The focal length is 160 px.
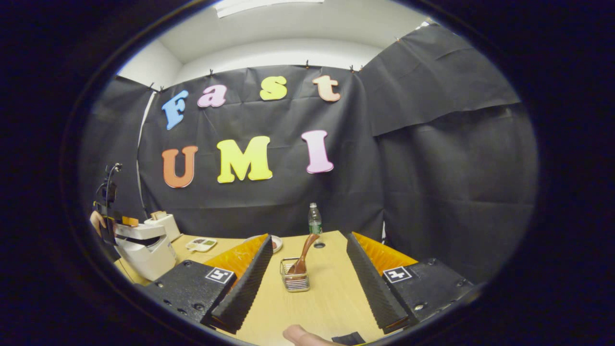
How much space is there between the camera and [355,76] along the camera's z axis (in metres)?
1.088

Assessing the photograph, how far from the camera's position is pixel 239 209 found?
86.4 centimetres

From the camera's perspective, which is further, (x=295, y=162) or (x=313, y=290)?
(x=295, y=162)

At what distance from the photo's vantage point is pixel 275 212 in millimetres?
907

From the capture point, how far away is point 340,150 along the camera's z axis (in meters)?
1.006

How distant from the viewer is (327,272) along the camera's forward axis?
0.440 m

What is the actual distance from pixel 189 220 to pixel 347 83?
5.545ft

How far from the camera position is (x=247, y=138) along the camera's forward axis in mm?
927

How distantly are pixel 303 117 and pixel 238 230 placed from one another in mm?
954

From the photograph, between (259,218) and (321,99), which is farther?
(321,99)

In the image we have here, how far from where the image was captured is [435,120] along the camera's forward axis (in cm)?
56.4

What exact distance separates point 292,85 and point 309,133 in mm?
508

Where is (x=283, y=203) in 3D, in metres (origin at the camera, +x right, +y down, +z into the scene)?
(-0.155, 0.191, 0.916)

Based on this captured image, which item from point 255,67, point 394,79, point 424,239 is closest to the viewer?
point 424,239

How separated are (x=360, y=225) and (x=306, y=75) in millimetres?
1409

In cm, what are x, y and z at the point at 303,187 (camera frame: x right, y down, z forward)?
(-3.5, 7.6, 94.3)

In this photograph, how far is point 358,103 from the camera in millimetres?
1053

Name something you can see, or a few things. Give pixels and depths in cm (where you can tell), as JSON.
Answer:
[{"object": "wooden spoon", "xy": [303, 254], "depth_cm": 41.3}, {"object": "cooker", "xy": [144, 247]}, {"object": "chopstick holder", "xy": [293, 279], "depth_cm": 34.6}, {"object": "worktop", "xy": [326, 298]}]
